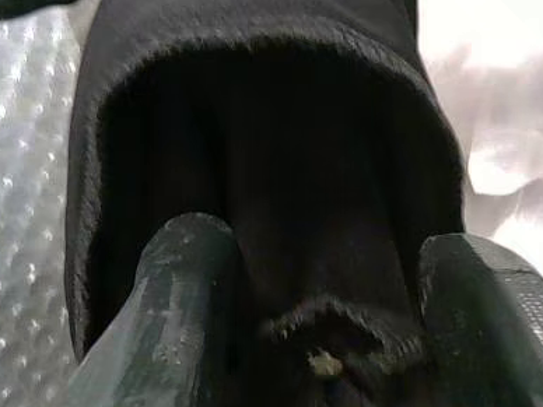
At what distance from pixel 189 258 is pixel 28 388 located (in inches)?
4.17

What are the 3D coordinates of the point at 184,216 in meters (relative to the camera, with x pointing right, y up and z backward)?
(-0.014, -0.002, -0.090)

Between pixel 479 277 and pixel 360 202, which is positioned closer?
pixel 479 277

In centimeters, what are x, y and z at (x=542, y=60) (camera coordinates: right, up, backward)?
(18.8, 9.9, -39.2)

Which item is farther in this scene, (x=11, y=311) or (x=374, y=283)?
(x=11, y=311)

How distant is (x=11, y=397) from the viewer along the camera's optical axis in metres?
0.156

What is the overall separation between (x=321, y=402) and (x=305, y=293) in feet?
0.064

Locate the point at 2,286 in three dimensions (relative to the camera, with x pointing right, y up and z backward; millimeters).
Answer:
(-68, -21, -144)

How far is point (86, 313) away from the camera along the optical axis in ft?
0.314

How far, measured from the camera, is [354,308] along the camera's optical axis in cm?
10.1

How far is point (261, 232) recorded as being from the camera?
4.30 inches

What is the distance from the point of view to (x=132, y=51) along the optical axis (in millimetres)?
81

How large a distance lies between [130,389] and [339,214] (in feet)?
0.197

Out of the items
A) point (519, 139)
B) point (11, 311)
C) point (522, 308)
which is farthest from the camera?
point (519, 139)

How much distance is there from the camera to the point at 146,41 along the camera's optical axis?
0.264ft

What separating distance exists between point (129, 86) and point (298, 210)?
0.134 ft

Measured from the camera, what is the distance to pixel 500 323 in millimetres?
69

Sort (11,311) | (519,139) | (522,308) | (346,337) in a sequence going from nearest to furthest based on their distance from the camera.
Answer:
(522,308) < (346,337) < (11,311) < (519,139)

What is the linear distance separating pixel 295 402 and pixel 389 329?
0.073 ft

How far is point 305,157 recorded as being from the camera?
0.111m

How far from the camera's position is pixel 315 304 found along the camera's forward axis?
0.341 ft

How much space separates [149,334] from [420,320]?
49mm
